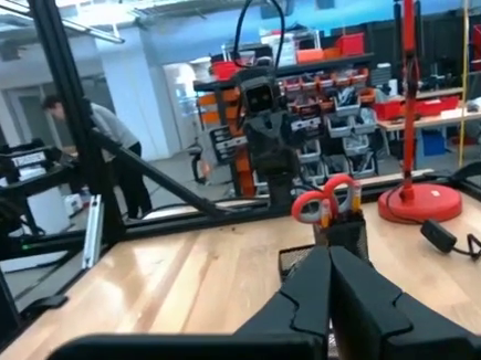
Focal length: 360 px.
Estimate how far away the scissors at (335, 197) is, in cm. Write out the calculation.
Actual span ≈ 7.4 cm
Edges: (296, 218), (359, 186)
Span in the image = √((359 − 296)² + (218 − 186)²) = 71 px
Depth = focal length × actual span / span in the image = 360 × 7.4 / 71 = 37.5 cm
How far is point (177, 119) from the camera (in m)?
5.04
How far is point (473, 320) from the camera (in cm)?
36.4
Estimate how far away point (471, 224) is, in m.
0.57
